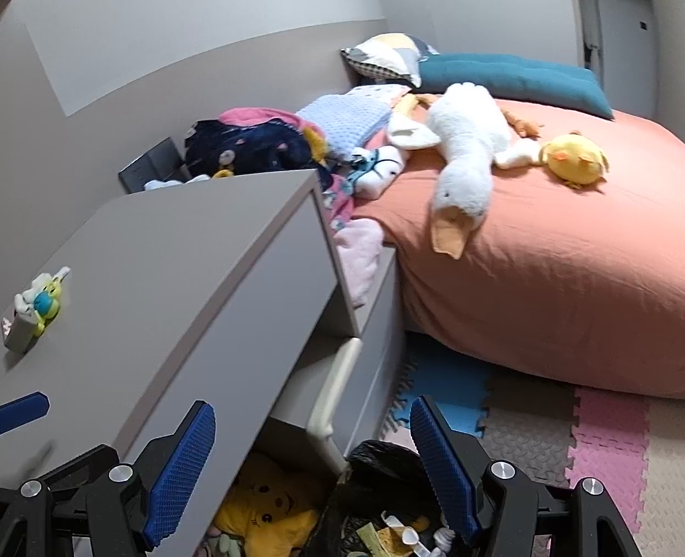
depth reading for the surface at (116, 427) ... 178 mm
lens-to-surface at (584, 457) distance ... 651 mm
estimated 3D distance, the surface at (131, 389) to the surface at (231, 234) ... 180 mm
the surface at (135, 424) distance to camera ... 188 mm
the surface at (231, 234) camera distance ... 324 mm
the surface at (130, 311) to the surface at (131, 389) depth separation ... 70 mm
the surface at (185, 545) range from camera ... 229 mm
